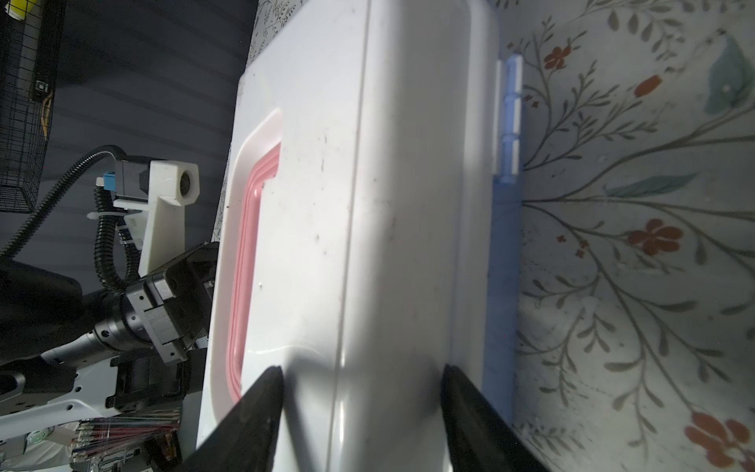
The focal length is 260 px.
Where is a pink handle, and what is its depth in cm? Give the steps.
Pixel: (266, 168)
Opposite edges: (228, 385), (265, 155)
Span in pixels = sqrt((265 - 228)^2 + (385 - 155)^2) = 233 px
Physical span ≈ 12.9 cm
Depth = focal length * physical span / span in pixels = 260 * 12.9 / 233 = 14.4 cm
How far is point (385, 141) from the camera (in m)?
0.071
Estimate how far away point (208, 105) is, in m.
0.608
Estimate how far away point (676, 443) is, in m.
0.109
